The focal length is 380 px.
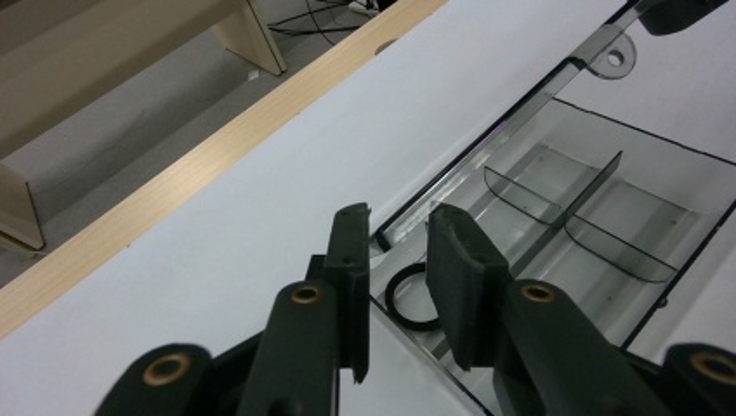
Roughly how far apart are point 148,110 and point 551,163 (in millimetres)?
2200

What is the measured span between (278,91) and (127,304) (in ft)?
0.949

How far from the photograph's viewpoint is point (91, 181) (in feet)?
5.606

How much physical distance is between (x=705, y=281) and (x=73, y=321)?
1.412ft

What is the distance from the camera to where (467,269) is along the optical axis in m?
0.079

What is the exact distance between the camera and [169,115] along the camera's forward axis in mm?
1900

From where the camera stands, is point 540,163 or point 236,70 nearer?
point 540,163

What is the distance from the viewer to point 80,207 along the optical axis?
1608 millimetres

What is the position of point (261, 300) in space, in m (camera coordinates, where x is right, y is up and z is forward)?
(-0.075, -0.065, 0.266)

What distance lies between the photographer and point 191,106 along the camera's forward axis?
1892 millimetres

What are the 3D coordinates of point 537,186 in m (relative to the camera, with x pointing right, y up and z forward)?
(0.119, 0.016, 0.264)

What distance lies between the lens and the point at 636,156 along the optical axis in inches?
10.19

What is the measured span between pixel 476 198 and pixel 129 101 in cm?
236.9

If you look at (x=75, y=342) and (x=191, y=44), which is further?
(x=191, y=44)

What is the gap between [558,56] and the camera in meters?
0.341

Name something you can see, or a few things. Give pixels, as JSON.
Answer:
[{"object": "ring", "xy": [414, 300]}]

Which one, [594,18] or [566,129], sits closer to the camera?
[566,129]

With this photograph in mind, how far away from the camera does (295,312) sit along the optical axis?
0.067 meters
